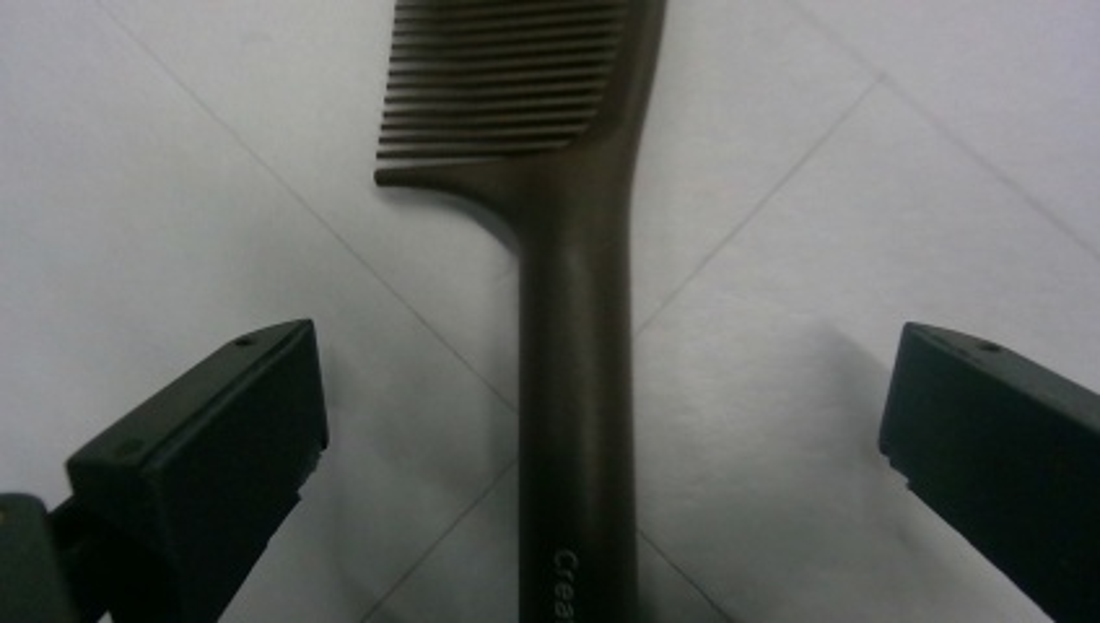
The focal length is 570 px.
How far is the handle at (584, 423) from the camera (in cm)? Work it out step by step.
True span: about 1.7 cm
Endpoints: (522, 423), (631, 423)
Span in the image = 631 - 522 = 109 px
Distance = focal length * true span / span in the image = 570 * 1.7 / 109 = 8.9 cm
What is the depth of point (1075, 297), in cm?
10.3
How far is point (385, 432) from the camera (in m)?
0.106
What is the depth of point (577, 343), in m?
0.092
